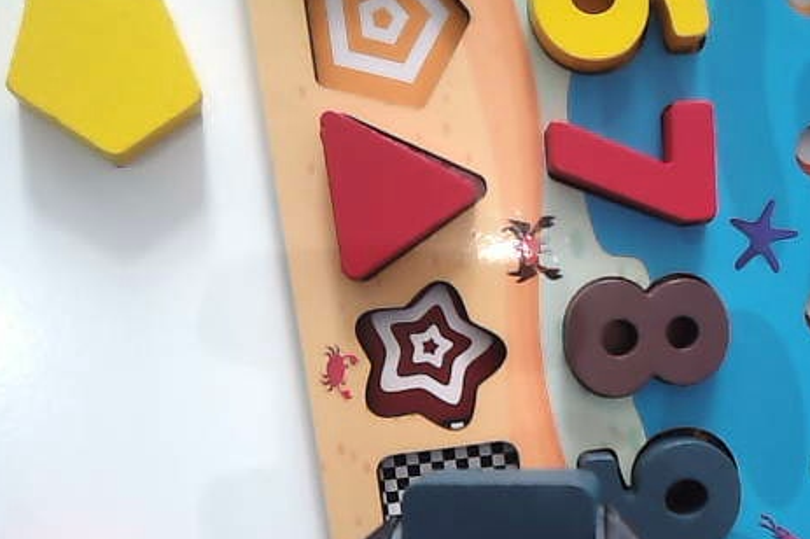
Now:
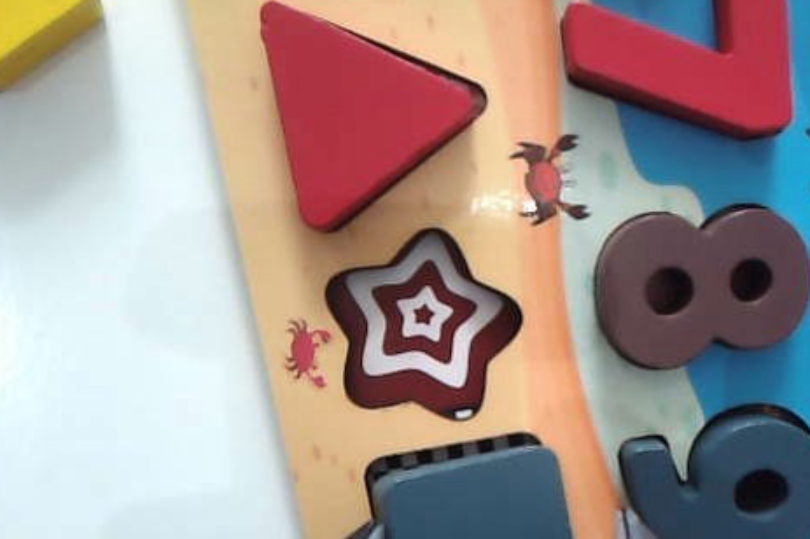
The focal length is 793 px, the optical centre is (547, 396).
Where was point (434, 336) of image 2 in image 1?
[437, 363]
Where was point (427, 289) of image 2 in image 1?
[434, 327]
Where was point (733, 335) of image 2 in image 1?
[669, 373]
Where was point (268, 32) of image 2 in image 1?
[325, 133]
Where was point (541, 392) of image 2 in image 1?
[518, 411]
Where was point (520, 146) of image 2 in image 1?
[510, 222]
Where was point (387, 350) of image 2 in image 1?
[400, 373]
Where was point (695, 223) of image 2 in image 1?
[642, 286]
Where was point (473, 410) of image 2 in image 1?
[464, 422]
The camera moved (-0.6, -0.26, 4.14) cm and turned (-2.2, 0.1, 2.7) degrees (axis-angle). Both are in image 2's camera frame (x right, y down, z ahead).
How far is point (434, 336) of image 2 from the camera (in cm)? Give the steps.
In image 1: (437, 363)
Lens distortion: small
Corrected for the turn = (437, 363) rotated by (2.2, -0.1, -2.7) degrees = (433, 338)
Shift in y = 338 - 336 = 2 px, too small to triangulate
Estimated depth ≈ 14.7 cm
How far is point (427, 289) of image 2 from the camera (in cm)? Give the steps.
In image 1: (434, 327)
Lens distortion: small
Corrected for the turn = (434, 327) rotated by (2.2, -0.1, -2.7) degrees = (428, 302)
Shift in y = 302 - 289 = 13 px
Pixels from centre = 302 - 396 = -94 px
Depth = (focal length × move down - pixels from centre × move ahead) / shift = (793 × (-0.26) - (-94) × 4.14) / 13 = (-206.18 - (-389.16)) / 13 = 182.98 / 13 = 14.1 cm
